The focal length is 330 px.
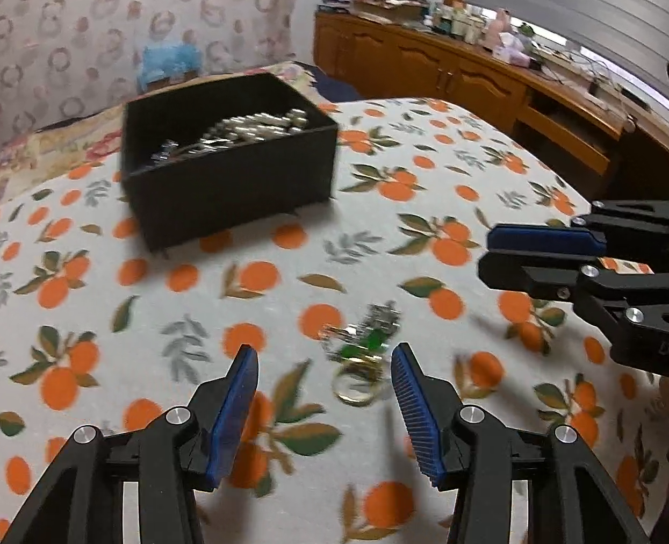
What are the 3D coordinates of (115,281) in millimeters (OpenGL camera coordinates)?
(-127, -6, -163)

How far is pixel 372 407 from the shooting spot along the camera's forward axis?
13.7cm

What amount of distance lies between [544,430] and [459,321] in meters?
0.078

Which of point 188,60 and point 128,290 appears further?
point 188,60

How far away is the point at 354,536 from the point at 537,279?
0.403 ft

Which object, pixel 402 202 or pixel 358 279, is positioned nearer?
pixel 358 279

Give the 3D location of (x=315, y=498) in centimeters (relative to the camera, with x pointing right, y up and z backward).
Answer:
(-0.7, -9.0, -10.9)

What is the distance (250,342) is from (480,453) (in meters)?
0.116

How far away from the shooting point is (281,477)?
4.46 inches

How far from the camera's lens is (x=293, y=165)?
0.610ft

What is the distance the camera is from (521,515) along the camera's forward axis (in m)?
0.103

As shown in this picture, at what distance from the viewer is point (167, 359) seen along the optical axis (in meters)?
0.140

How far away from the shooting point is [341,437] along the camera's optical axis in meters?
0.127

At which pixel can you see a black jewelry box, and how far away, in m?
[224,167], 0.163 m

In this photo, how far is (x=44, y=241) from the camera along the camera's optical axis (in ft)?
0.572

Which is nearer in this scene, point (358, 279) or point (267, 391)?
point (267, 391)

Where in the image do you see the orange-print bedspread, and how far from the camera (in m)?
(57, 333), 0.135 m

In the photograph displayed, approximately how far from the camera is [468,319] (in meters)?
0.172

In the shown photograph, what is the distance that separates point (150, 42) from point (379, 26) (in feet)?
4.240
